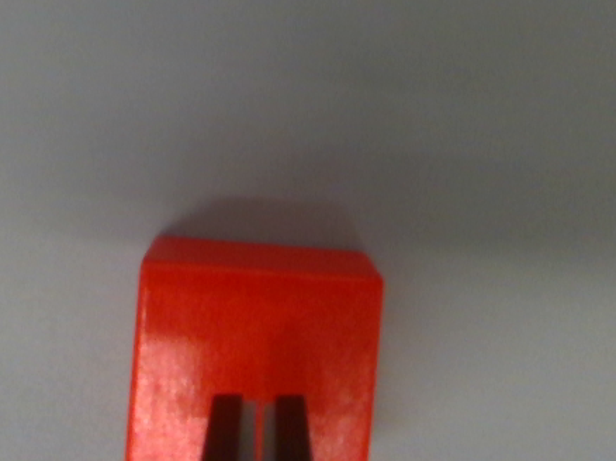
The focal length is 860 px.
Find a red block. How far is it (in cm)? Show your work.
Pixel: (263, 323)
Edge pixels: (135, 347), (375, 365)
Size in pixels = √((375 - 135)² + (365 - 347)²) = 241 px
True size ≈ 4.3 cm
Distance = focal length · true size / size in pixels = 860 · 4.3 / 241 = 15.3 cm
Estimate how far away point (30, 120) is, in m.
0.17
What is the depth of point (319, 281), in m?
0.15
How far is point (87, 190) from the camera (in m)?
0.17
